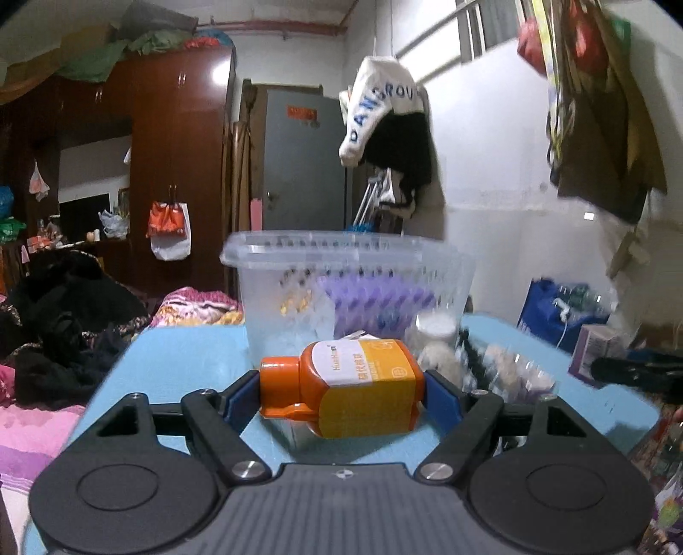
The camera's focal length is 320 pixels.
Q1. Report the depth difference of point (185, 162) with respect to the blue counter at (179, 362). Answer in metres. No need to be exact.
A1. 1.7 meters more distance.

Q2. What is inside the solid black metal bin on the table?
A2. The bin on the table is not black metal but clear plastic, and there is something purple inside it.

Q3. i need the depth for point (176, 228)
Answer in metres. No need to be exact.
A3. The camera is 2.1 meters from point (176, 228).

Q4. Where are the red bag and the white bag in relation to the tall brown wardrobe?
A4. hanging on its front

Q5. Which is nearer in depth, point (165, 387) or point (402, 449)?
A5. Point (402, 449) is the nearer one.

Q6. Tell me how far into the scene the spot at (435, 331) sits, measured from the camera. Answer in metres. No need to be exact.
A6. The depth is 0.3 meters.

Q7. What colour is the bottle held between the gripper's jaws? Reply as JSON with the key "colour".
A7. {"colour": "orange"}

